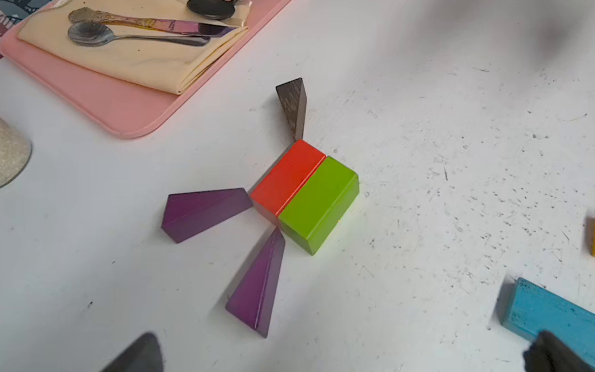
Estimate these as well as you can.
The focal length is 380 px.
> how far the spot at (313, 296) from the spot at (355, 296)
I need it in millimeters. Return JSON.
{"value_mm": 30}
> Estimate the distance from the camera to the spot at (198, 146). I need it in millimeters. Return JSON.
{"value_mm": 364}
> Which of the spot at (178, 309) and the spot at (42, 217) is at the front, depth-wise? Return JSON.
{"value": "spot at (178, 309)"}
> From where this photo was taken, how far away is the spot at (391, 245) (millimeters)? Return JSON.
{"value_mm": 286}
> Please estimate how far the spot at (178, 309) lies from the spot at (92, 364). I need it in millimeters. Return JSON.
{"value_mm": 61}
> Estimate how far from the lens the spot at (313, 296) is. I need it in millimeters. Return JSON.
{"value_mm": 282}
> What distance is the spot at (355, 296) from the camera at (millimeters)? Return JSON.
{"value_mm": 275}
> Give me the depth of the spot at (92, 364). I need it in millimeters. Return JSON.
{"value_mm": 292}
